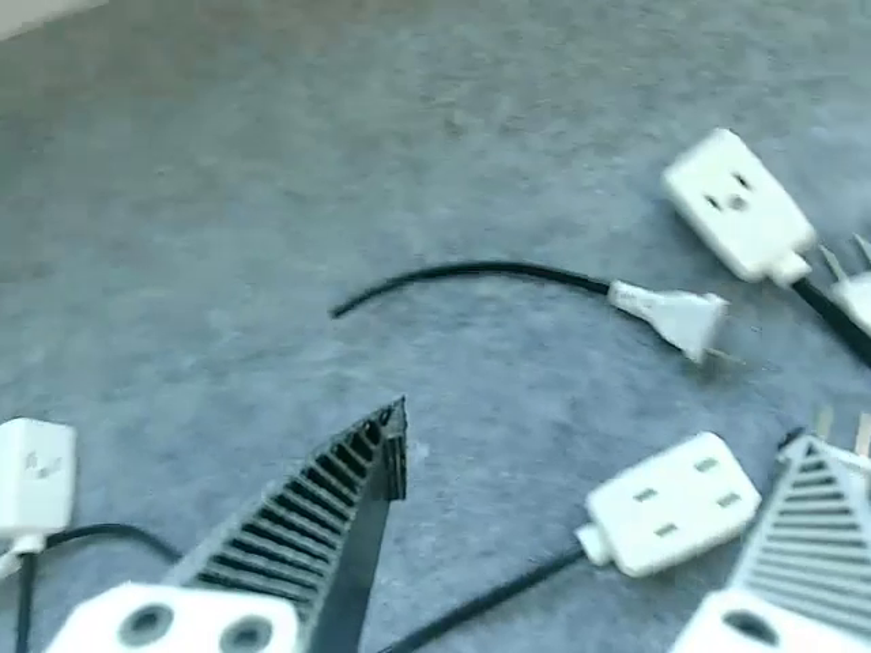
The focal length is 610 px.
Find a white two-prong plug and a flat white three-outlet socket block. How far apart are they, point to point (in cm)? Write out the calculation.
White two-prong plug: at (674, 314), depth ≈ 23.0 cm
Flat white three-outlet socket block: at (674, 502), depth ≈ 19.4 cm
Gap across the image ≈ 6.1 cm
Depth gap = 23.0 - 19.4 = 3.6 cm
Straight-line distance = √(gap across the image² + depth gap²) = √(6.1² + 3.6²) = 7.1 cm
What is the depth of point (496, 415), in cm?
24.0
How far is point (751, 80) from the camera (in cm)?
26.3
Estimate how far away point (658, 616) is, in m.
0.20
